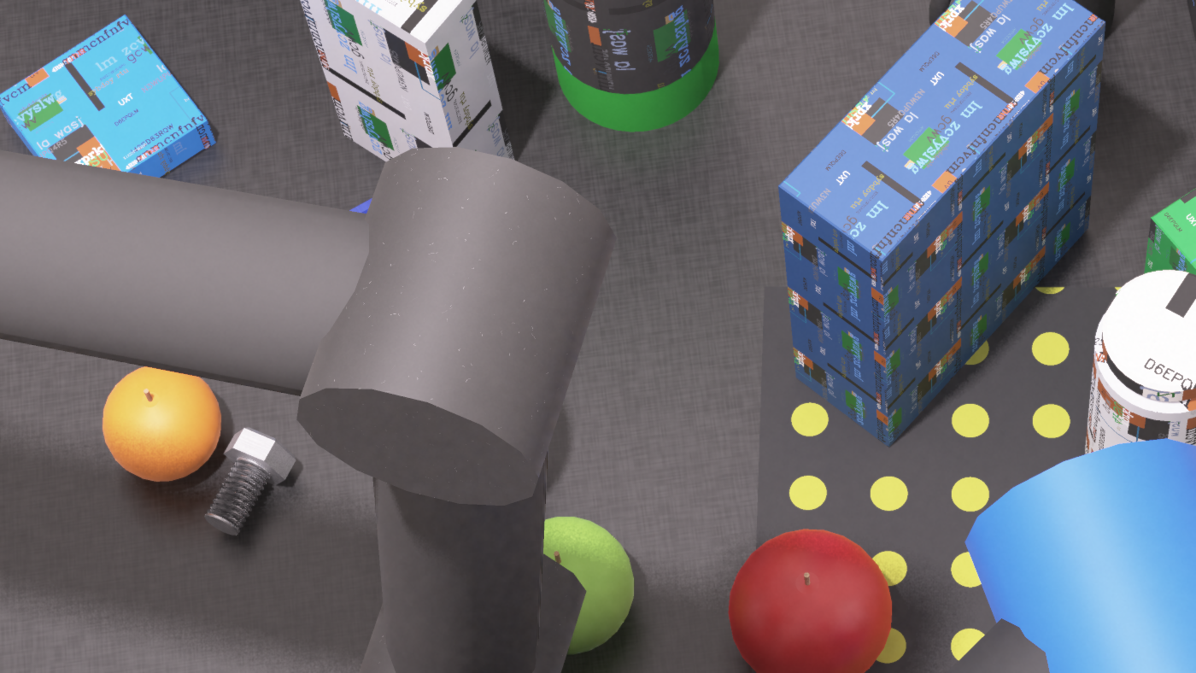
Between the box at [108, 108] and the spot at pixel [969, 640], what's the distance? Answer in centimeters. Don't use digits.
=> fifty-four centimetres
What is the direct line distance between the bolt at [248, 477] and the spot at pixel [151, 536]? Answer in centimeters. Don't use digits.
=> six centimetres
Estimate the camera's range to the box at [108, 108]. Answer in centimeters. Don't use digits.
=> one hundred seventy-seven centimetres
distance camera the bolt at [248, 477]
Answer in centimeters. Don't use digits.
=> one hundred sixty-seven centimetres
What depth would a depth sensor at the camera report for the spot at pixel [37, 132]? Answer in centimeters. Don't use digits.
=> one hundred seventy-seven centimetres
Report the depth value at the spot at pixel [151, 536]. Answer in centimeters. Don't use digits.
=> one hundred sixty-nine centimetres
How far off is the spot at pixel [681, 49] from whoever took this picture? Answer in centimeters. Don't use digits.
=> one hundred seventy-one centimetres
